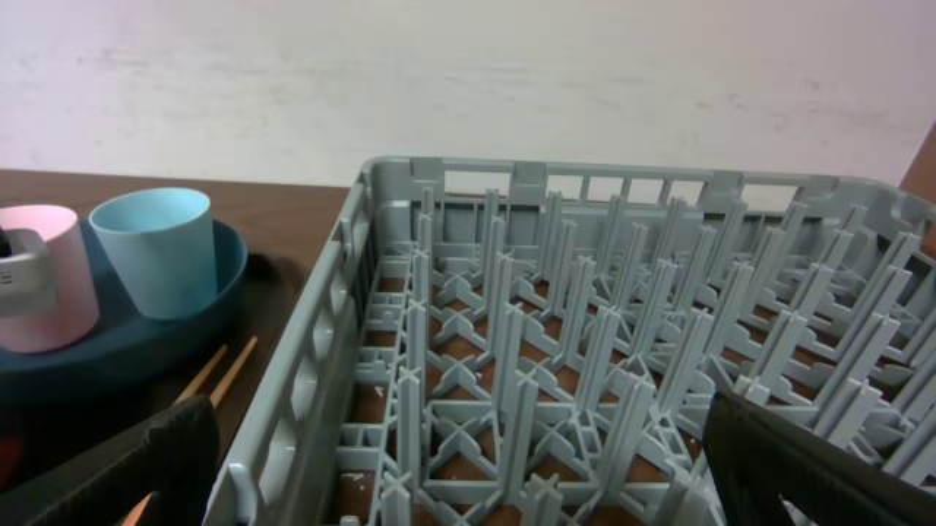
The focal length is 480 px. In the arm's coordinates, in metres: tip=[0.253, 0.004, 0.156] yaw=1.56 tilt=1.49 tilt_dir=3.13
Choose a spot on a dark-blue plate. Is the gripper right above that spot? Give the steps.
Dark-blue plate: pixel (132, 348)
Spot straight below the gripper: below the picture
Error right in the picture ≈ -0.195 m
Error up in the picture ≈ 0.151 m
Picture right, in the arm's axes = (cos(yaw), sin(yaw)) = (cos(1.56), sin(1.56)) = (0.011, 1.000)
Picture up, in the arm's axes = (-sin(yaw), cos(yaw)) = (-1.000, 0.011)
Move = error right * picture right + error up * picture up = -0.195 * (0.011, 1.000) + 0.151 * (-1.000, 0.011) = (-0.153, -0.193) m
Target = tip + move = (0.253, 0.004) + (-0.153, -0.193) = (0.100, -0.189) m
Length of the move = sqrt((-0.153)^2 + (-0.193)^2) = 0.246 m
Lined up (within 0.02 m)? 0.246 >= 0.02, so no
